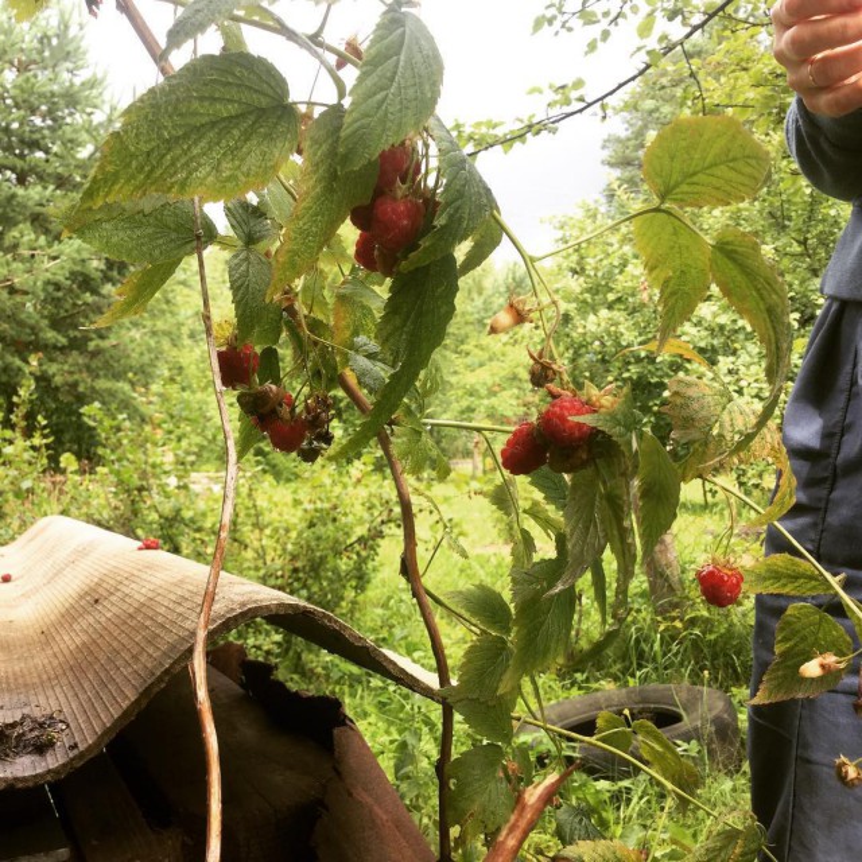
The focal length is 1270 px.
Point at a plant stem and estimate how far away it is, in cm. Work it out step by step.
Location: (597, 233)
Opposite edges: (534, 261), (659, 206)
Apparent size = √((659 - 534)² + (261 - 206)²) = 137 px
Physical size ≈ 5.6 cm
Distance = focal length × physical size / apparent size = 1270 × 5.6 / 137 = 51.9 cm
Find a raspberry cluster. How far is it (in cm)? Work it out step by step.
Location: (391, 212)
Opposite edges: (375, 271), (408, 142)
Apparent size = √((408 - 375)² + (271 - 142)²) = 133 px
Physical size ≈ 5.0 cm
Distance = focal length × physical size / apparent size = 1270 × 5.0 / 133 = 47.7 cm
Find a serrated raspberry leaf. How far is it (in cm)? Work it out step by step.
Location: (200, 134)
Opposite edges: (81, 195), (288, 96)
Apparent size = √((288 - 81)² + (195 - 96)²) = 229 px
Physical size ≈ 8.1 cm
Distance = focal length × physical size / apparent size = 1270 × 8.1 / 229 = 44.9 cm
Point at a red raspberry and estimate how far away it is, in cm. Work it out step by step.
Location: (563, 422)
Opposite edges: (544, 435), (589, 406)
Apparent size = √((589 - 544)² + (435 - 406)²) = 54 px
Physical size ≈ 2.1 cm
Distance = focal length × physical size / apparent size = 1270 × 2.1 / 54 = 49.4 cm
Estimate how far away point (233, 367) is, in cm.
62.4
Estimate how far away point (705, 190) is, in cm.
50.2
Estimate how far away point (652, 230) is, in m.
0.518
